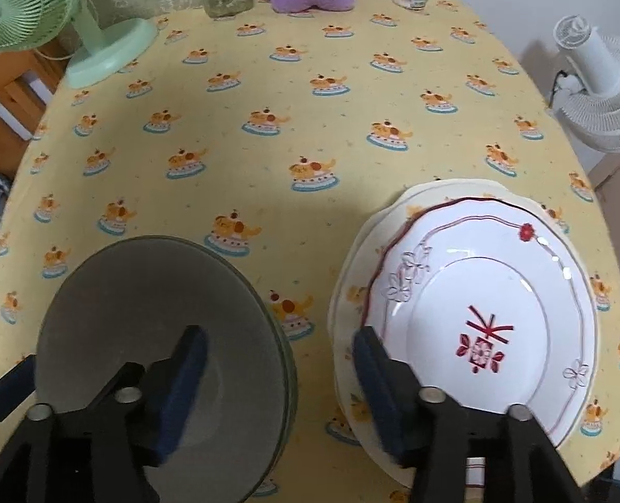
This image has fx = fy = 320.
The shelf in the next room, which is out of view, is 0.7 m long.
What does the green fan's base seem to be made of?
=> It appears to be plastic.
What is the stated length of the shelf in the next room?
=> 0.7 m
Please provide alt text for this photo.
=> Dark grippers reach over round grey and white dishware on a yellow patterned tabletop, with fans nearby.
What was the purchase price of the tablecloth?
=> The photo cannot tell.
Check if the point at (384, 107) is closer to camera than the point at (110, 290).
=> No.
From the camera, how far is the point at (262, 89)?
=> 29.7 cm.
